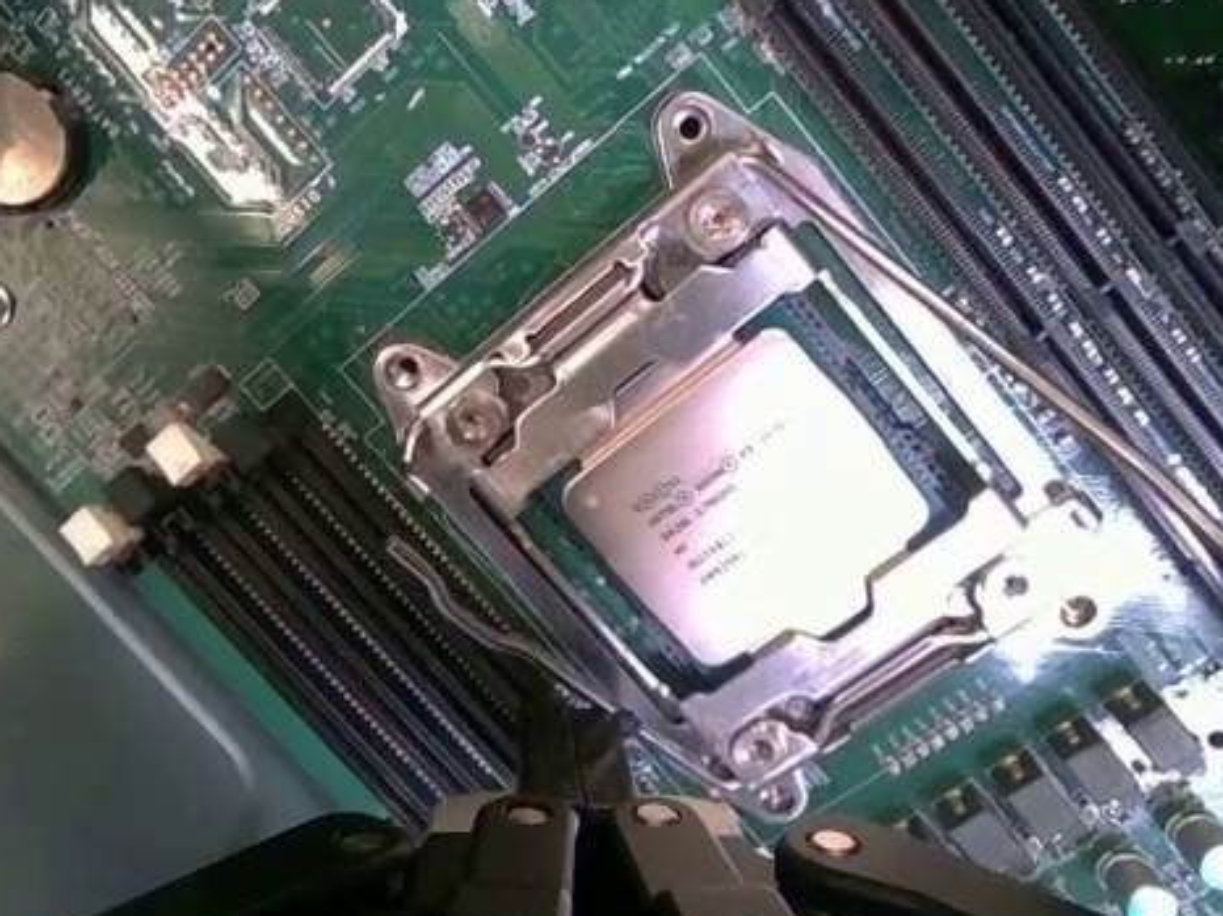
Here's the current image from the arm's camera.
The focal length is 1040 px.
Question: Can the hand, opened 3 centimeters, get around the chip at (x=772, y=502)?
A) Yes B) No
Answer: B)

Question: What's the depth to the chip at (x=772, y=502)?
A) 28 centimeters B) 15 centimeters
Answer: B)

